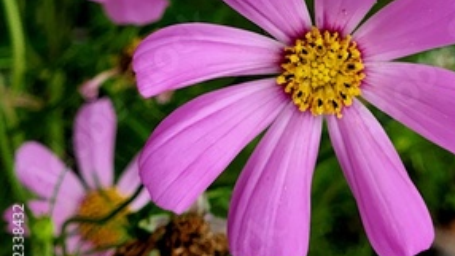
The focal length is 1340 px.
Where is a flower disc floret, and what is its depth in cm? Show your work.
Position in the image: (322, 72)
Edge pixels: (309, 110), (336, 32)
Size in pixels = √((336 - 309)² + (110 - 32)²) = 83 px
Physical size ≈ 1.6 cm
Distance = focal length · physical size / size in pixels = 1340 · 1.6 / 83 = 25.8 cm
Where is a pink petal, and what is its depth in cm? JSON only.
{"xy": [276, 196], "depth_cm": 25.4}
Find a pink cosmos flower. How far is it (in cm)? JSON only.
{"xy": [312, 96], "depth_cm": 26.4}
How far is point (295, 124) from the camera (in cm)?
26.5
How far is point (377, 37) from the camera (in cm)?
26.6
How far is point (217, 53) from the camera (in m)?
0.252
